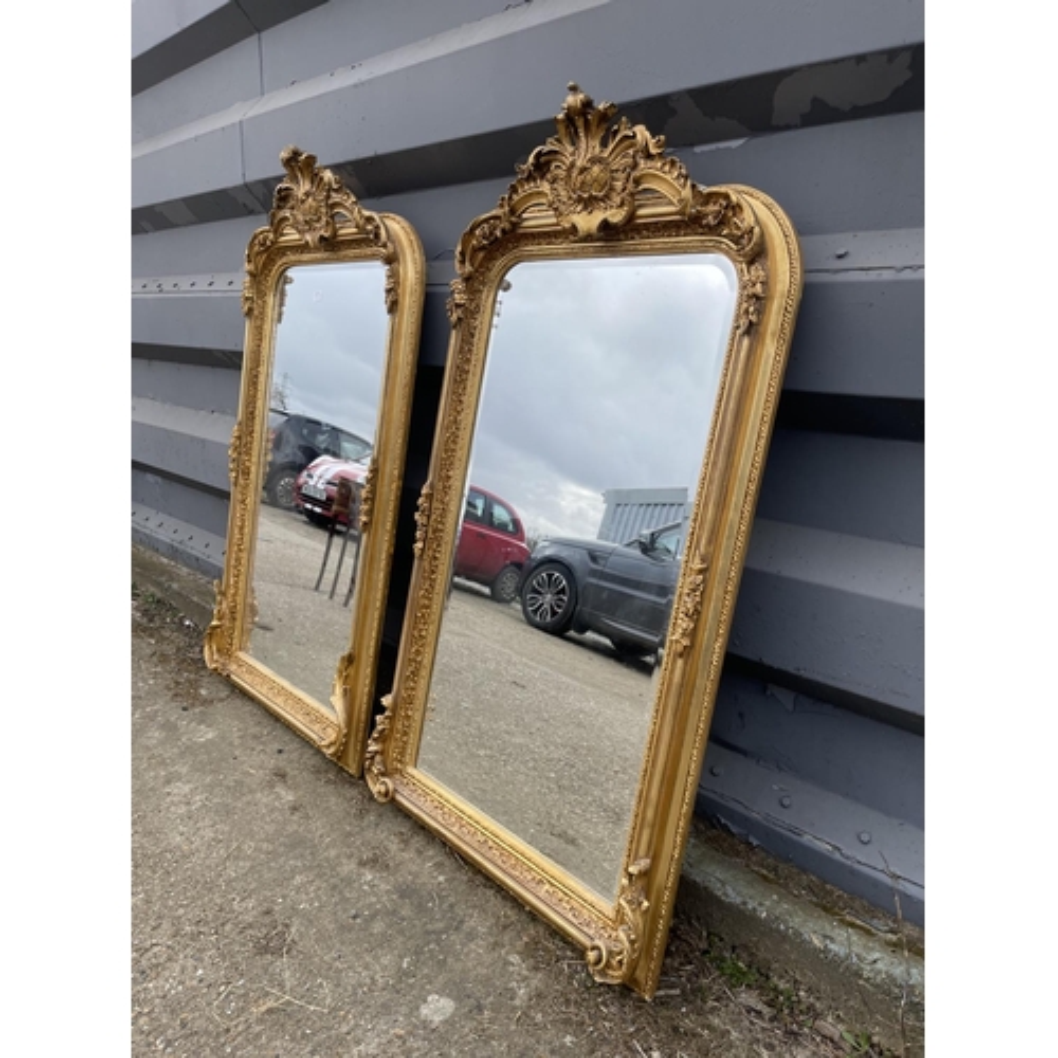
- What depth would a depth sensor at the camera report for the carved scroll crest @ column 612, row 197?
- roughly 1.34 m
